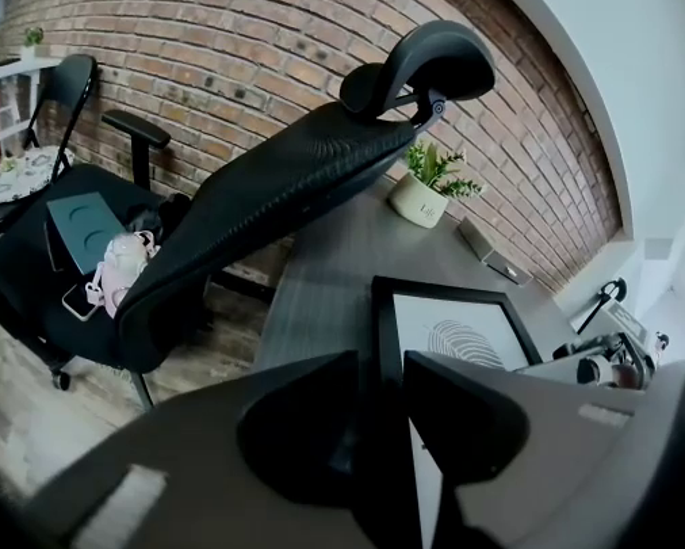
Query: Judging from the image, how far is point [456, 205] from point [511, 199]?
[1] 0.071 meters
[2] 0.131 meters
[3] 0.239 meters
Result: [3] 0.239 meters
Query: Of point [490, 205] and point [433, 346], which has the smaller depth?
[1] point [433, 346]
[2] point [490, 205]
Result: [1] point [433, 346]
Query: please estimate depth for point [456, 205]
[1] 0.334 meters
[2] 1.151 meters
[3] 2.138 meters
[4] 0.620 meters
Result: [4] 0.620 meters
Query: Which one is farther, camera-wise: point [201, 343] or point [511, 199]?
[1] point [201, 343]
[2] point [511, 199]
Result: [1] point [201, 343]
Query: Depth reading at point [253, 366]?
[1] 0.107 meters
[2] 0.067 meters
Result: [1] 0.107 meters
